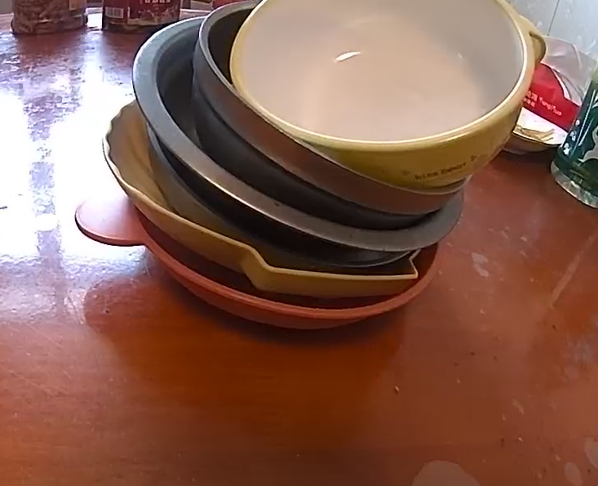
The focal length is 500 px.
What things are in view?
A stack of bowls and dishes, a reddish-brown table, a red and white packet, a green bottle-like container, and containers at the back left.
The point at (x=37, y=381) vs the tilted yellow bowl at (x=379, y=71): is the first one nearer the camera? Reply YES or NO.
YES.
Who's farther from the camera here, the orange plate at (x=281, y=304) or point (x=534, y=392)?
point (x=534, y=392)
is point (x=108, y=23) closer than 1000 mm to the camera
Reply YES or NO.
YES.
Need depth of point (x=263, y=466) from the camera. Measure in mm. A rough figure will do.
145
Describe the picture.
A leaning stack of bowls and dishes in different colours sits on a shiny reddish-brown table, with a few packages and containers behind it.
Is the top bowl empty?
Yes, it's empty.
